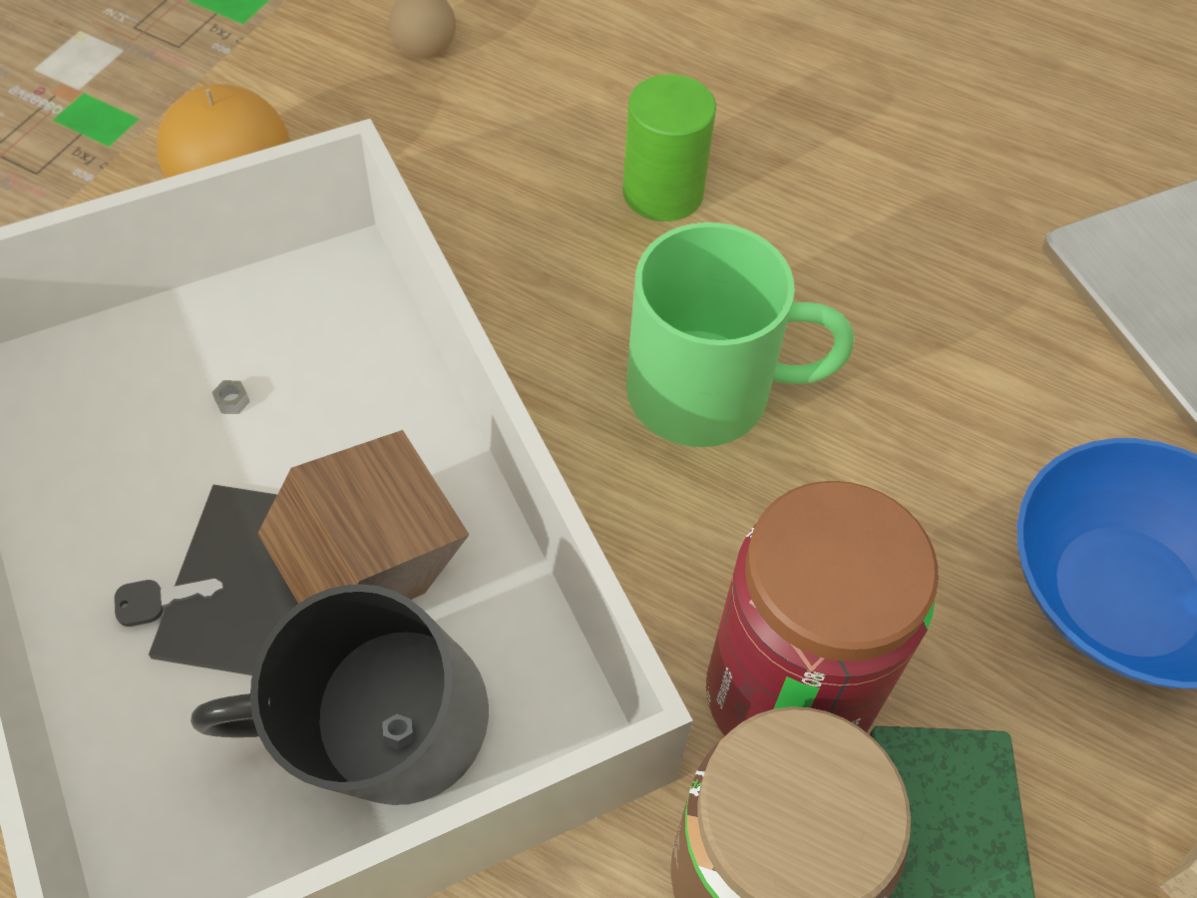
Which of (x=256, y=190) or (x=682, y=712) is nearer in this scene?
(x=682, y=712)

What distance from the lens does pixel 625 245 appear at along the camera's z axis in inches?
29.77

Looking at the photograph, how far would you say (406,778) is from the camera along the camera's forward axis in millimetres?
500

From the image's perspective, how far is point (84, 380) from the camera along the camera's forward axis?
687mm

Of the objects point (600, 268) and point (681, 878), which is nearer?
point (681, 878)

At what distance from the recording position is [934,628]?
0.628 m

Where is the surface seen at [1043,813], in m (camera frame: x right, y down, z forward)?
(0.202, 0.165, 0.580)

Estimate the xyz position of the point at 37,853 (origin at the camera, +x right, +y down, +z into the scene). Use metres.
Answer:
(-0.214, 0.155, 0.488)

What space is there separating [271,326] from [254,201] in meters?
0.069

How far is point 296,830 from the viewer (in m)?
0.562

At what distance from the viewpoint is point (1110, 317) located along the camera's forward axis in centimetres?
72.6

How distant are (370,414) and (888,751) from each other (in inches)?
12.43

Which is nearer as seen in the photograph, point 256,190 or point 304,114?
point 256,190

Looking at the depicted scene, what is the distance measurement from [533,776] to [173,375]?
1.063 feet

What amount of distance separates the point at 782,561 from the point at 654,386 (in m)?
0.184

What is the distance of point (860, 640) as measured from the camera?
0.474 metres

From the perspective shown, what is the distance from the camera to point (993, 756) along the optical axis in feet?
1.820
